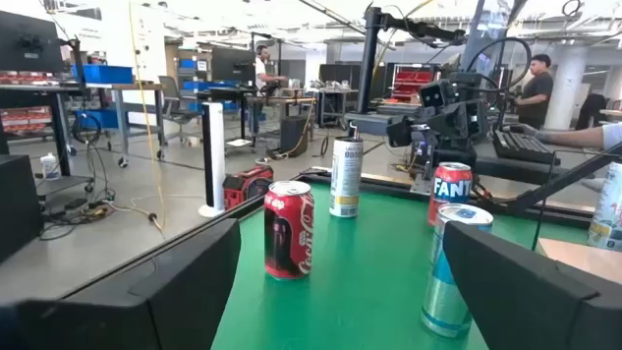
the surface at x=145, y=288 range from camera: 0.061 metres
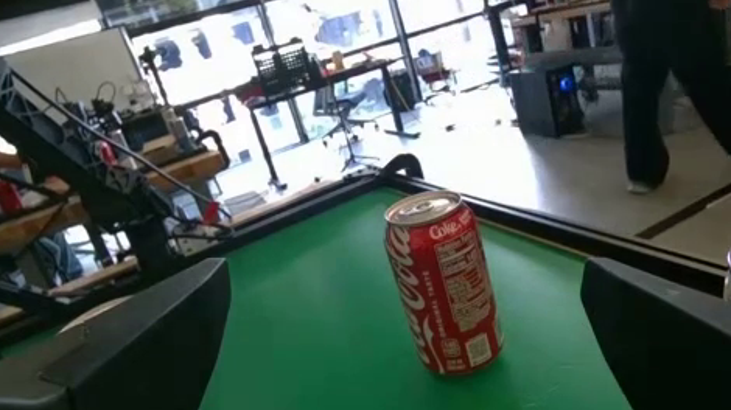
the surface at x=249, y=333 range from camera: 0.486 metres
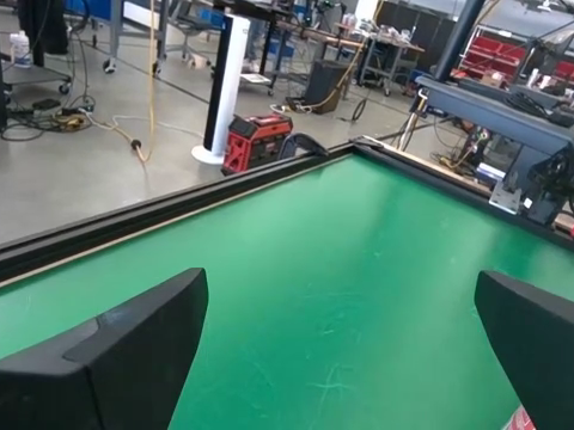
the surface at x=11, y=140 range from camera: 2.200 metres
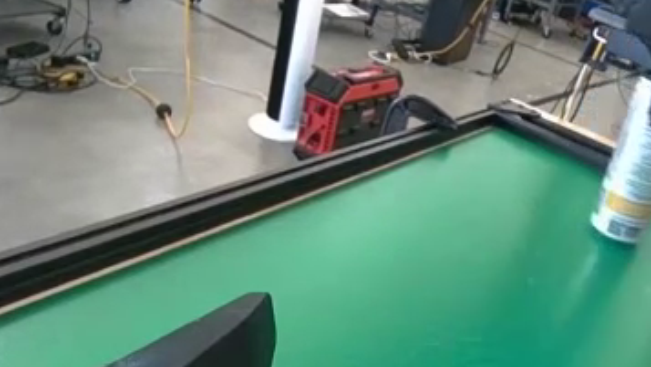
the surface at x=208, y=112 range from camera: 2.734 metres
